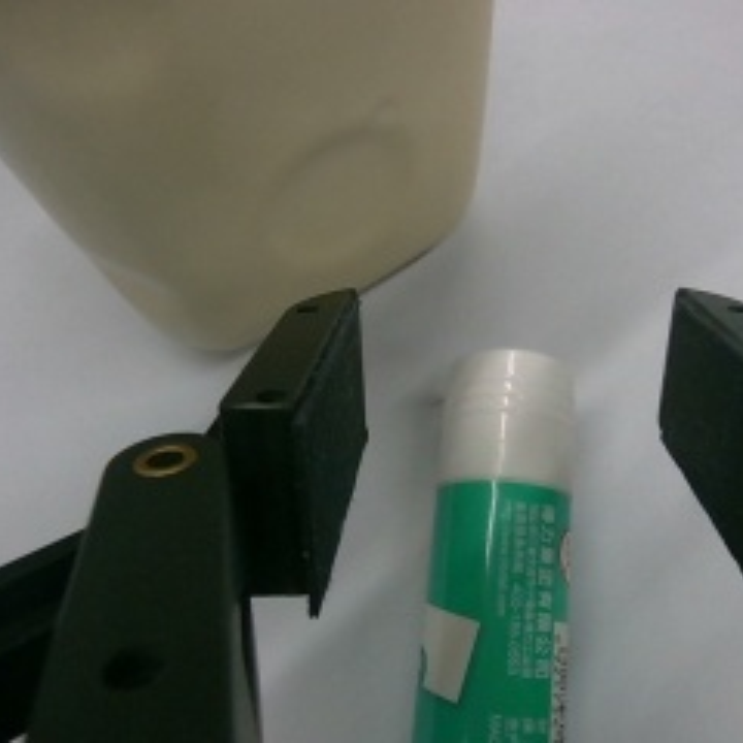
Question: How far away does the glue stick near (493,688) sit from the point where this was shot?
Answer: It's roughly 4 inches from the lens.

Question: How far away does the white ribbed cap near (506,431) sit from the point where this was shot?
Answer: It's roughly 5 inches from the lens.

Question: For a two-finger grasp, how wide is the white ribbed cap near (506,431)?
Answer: Maybe 1 inch.

